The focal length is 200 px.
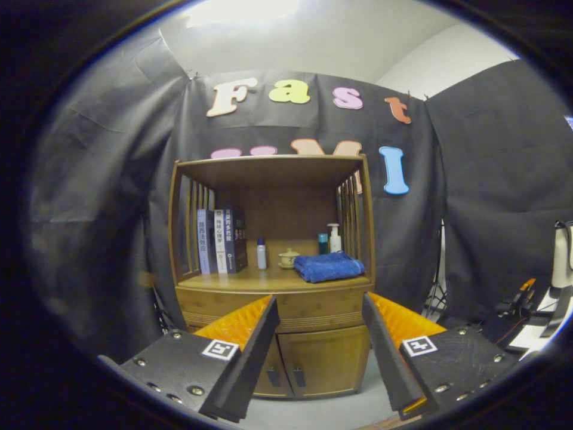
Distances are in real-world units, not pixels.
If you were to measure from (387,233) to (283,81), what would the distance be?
3.923 feet

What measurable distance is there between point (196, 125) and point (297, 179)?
27.92 inches

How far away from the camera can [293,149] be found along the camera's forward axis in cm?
89.0

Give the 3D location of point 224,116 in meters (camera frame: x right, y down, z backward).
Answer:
(-0.361, -0.609, -0.898)

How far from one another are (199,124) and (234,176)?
1.873 feet

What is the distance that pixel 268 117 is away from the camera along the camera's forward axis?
2.972 feet

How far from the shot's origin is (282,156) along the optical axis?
1.665 ft

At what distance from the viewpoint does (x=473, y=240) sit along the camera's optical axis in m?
0.674

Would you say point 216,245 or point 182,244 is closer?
point 216,245

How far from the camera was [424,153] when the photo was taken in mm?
905

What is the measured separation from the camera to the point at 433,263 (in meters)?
0.892

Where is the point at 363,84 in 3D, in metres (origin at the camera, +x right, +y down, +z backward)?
(0.471, -1.057, -0.982)

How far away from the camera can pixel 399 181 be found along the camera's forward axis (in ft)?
2.917

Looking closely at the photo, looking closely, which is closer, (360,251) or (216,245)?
(360,251)

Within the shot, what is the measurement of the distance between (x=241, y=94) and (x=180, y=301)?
1.168m

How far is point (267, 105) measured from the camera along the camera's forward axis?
91.7cm

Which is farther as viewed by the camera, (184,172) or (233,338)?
(184,172)

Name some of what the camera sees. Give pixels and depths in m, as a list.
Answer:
- pump bottle (334,237): 0.720 m
- folded blue towel (328,266): 0.492 m
- small white-and-blue bottle (261,253): 0.710 m
- countertop (250,280): 0.538 m
- small teapot (288,258): 0.683 m
